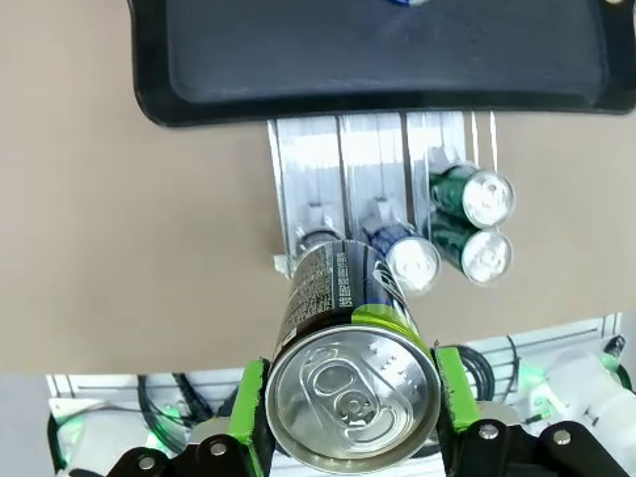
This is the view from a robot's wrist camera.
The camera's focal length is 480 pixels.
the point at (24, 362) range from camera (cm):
55.2
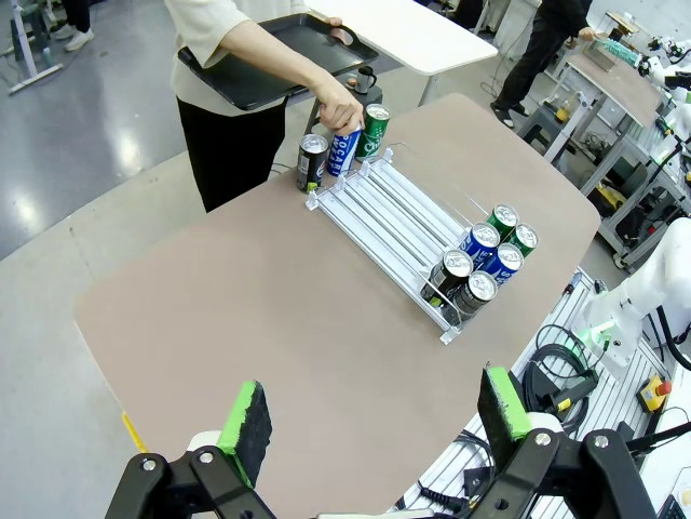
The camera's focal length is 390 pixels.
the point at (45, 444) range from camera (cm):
108.1
